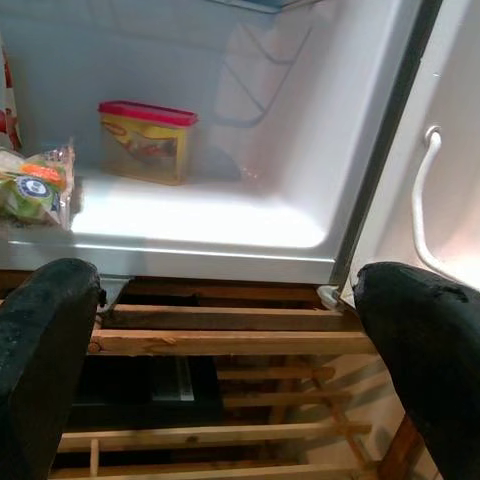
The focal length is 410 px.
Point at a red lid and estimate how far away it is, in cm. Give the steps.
Position in the image: (127, 109)
Opposite edges: (100, 104), (196, 121)
Size in the image = sqrt((196 - 100)**2 + (121 - 104)**2) = 97 px
Physical size ~ 9.7 cm
Distance from the camera = focal length * physical size / size in the image = 410 * 9.7 / 97 = 41.0 cm
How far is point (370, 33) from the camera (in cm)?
26.6
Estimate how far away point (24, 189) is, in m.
0.276
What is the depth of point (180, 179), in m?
0.423
